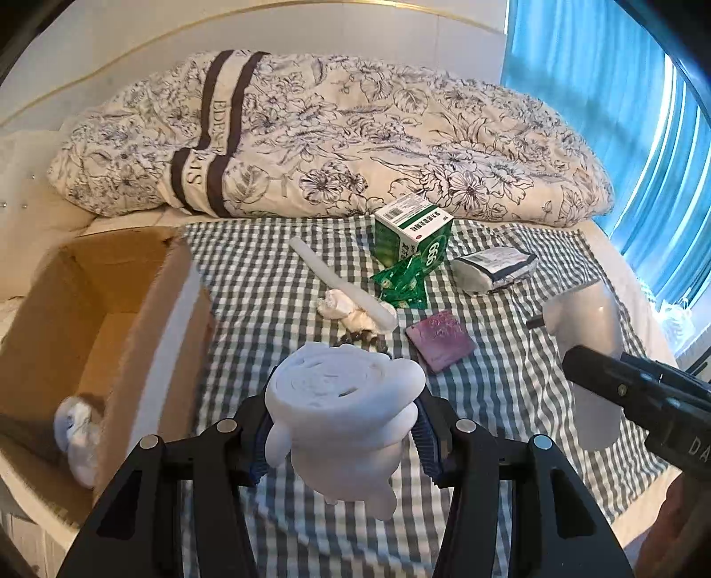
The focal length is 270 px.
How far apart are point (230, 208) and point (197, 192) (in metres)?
0.076

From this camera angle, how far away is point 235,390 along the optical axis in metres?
0.268

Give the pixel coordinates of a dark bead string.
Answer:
(360,338)

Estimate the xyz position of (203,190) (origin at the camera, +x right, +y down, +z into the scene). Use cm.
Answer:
(-25.9, -21.0, 42.2)

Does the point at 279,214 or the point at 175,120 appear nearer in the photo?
the point at 279,214

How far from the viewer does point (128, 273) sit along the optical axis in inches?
10.04

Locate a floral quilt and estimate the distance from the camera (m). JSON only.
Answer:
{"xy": [338, 134], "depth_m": 0.523}

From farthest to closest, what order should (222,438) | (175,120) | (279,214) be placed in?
(175,120), (279,214), (222,438)

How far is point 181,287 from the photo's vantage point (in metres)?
0.221

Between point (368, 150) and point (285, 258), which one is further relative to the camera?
point (368, 150)

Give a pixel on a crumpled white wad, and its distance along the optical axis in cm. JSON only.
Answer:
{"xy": [342, 307], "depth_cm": 31.2}

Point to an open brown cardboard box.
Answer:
(107, 311)

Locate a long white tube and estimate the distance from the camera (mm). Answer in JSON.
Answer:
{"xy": [338, 285], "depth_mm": 348}

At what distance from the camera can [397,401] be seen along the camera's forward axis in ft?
0.253

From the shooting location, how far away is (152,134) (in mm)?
486

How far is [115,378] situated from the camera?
12.5 cm

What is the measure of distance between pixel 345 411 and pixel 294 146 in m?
0.567

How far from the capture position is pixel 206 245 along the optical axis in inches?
16.42

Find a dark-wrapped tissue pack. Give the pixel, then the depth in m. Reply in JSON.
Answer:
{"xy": [493, 267], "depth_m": 0.325}

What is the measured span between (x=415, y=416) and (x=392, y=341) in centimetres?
23.4

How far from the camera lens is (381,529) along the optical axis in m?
0.184

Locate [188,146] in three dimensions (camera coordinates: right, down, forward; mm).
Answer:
(-404, -410, 534)

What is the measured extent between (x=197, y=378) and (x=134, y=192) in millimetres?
489
